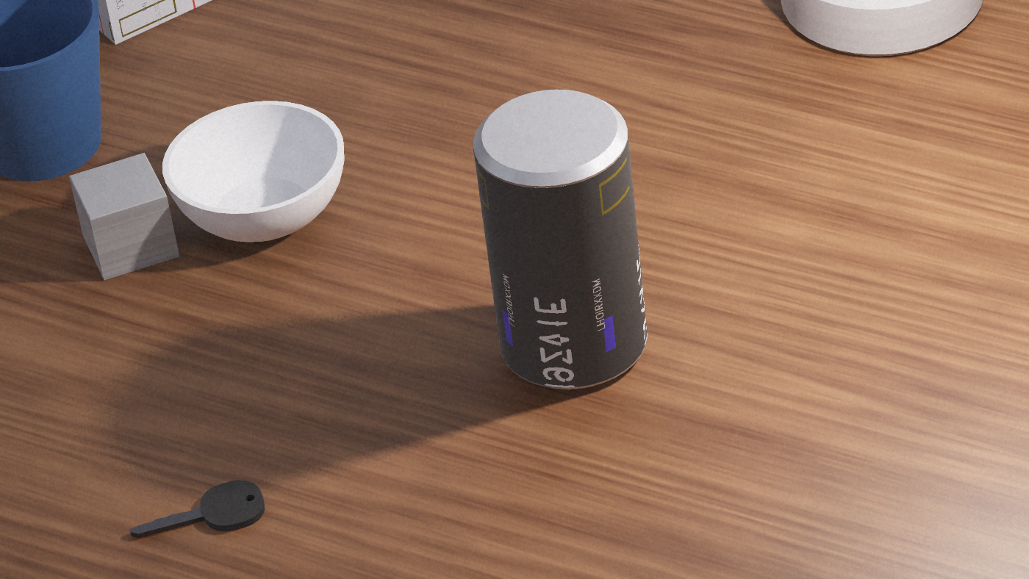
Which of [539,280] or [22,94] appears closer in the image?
[539,280]

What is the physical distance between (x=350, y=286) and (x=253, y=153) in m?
0.10

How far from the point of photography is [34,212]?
1601 millimetres

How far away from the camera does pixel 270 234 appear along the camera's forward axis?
1.54m

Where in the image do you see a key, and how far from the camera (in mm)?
(214, 510), 1422 mm

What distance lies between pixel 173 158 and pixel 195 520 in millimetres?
221

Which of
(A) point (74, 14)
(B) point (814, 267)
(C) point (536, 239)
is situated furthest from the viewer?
(A) point (74, 14)

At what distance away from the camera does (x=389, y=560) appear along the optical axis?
54.85 inches

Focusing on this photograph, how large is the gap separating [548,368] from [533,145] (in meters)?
0.11

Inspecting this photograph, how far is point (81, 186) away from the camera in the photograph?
155.1 centimetres

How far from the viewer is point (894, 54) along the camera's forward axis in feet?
5.34

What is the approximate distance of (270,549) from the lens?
1.41 m

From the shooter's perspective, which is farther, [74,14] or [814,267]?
[74,14]

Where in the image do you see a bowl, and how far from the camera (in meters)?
(255, 169), 1.598 meters

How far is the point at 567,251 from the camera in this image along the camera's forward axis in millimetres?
1409

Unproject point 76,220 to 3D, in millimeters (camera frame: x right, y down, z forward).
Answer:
(-210, -33, 1593)

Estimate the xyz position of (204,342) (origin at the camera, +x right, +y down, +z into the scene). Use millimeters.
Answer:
(-141, 24, 1514)

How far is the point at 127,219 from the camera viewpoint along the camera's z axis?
5.049 feet

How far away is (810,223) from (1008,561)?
0.781ft
